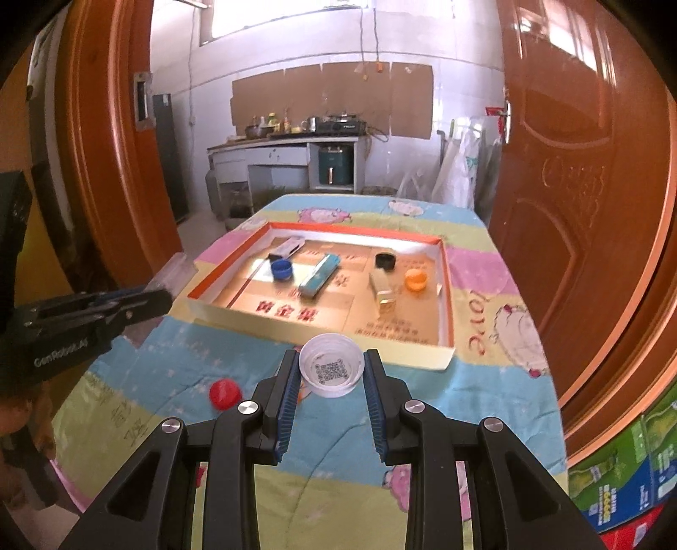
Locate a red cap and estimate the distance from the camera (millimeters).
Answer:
(224, 393), 203 millimeters

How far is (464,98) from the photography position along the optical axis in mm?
1463

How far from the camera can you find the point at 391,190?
1.989m

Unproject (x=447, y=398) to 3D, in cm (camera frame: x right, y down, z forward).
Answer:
(10.1, 9.6, 20.0)

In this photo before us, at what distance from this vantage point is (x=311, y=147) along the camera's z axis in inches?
62.57

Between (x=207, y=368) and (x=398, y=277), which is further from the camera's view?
(x=398, y=277)

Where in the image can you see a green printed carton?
(626, 478)

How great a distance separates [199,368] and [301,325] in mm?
121

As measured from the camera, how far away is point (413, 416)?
0.228 feet

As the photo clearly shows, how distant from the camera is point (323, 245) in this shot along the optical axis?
0.431 metres

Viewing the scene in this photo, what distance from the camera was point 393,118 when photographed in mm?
1731

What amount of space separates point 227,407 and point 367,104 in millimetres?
2230

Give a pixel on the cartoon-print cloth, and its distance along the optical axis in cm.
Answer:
(486, 380), 21.3 cm

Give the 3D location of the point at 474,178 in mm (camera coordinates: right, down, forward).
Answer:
(822, -651, 1269)

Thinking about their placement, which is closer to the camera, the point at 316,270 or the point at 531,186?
the point at 316,270

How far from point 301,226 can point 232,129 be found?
237.4cm

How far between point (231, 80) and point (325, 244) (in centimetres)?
253.7

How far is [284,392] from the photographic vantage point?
85 mm

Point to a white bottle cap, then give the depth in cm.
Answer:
(331, 370), 11.7 cm

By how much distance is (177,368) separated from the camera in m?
0.235

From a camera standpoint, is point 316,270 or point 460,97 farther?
point 460,97
